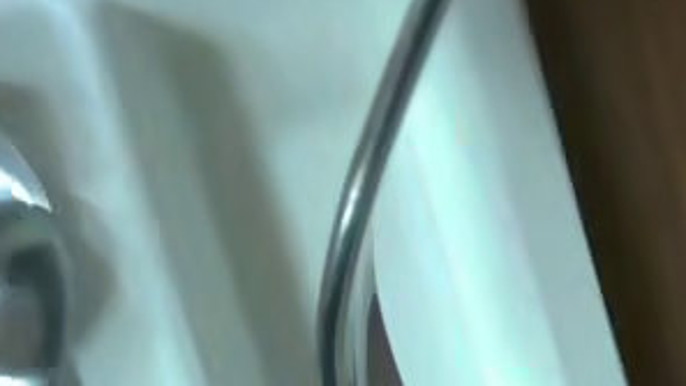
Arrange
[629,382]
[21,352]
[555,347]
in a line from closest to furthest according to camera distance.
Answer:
[555,347], [21,352], [629,382]

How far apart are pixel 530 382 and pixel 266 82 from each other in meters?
0.131

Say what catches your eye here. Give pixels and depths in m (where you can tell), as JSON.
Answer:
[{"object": "thin curved metal utensil", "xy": [345, 260]}, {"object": "tray wall", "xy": [523, 350], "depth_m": 0.223}]

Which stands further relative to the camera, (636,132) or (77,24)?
(636,132)

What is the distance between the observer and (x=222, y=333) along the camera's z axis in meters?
0.254

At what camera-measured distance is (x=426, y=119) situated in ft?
0.853

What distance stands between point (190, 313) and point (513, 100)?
0.125 m

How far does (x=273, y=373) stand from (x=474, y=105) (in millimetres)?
111

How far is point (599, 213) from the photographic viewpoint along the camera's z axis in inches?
10.69

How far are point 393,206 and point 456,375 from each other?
6.4 centimetres

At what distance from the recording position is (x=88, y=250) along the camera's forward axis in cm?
25.4

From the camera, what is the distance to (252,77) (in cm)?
25.9

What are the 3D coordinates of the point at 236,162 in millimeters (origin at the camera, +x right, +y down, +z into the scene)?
(-34, -9, 258)

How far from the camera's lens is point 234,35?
0.248m

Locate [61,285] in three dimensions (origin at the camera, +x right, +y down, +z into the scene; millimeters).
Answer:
(-88, 30, 249)

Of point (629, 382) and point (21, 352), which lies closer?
point (21, 352)

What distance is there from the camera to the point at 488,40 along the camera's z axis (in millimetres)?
223

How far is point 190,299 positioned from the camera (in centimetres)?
25.2
